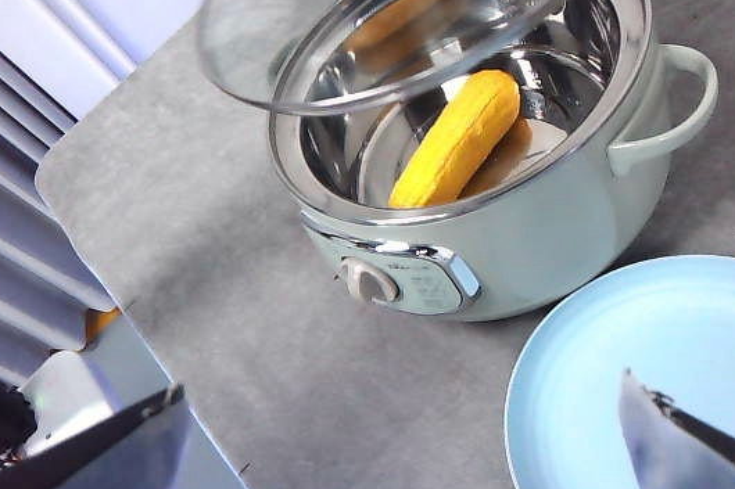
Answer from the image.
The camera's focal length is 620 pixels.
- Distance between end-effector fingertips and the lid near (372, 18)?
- 373mm away.
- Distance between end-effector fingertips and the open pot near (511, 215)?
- 202mm away.
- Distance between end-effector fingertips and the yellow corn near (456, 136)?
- 301mm away.
